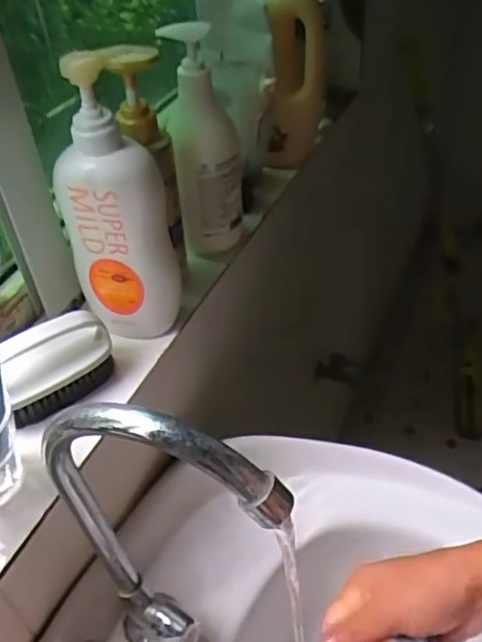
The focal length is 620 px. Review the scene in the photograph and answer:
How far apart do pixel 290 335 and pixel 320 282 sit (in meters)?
0.201

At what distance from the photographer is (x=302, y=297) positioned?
180.6cm

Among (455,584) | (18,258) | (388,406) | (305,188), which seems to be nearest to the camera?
(455,584)

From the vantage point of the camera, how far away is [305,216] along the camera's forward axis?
157.9 cm

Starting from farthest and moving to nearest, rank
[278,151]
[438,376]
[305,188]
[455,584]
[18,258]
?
[438,376]
[305,188]
[278,151]
[18,258]
[455,584]

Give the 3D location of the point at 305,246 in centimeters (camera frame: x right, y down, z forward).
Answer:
(17.4, -20.3, 166.6)

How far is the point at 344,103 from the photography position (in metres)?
0.957

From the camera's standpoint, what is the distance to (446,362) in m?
1.822

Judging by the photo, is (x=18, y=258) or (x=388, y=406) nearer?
(x=18, y=258)

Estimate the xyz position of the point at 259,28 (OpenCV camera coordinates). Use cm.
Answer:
(1.8, -29.0, 60.5)

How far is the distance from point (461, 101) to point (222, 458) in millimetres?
1354

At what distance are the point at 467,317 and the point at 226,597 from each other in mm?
1476

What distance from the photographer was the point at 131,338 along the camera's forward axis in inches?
22.48

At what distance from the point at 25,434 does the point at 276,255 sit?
1.236 metres

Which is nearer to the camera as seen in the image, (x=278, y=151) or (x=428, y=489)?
(x=428, y=489)

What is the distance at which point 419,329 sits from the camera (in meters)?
1.826

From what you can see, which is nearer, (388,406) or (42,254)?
(42,254)

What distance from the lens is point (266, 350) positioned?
1909 millimetres

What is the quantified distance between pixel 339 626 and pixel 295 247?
1.295 meters

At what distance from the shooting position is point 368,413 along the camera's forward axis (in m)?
1.623

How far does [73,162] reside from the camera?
45.4 centimetres

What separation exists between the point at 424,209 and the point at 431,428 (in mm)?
589

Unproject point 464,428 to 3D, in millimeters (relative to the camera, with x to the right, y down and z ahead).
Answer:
(567, 272, 1593)
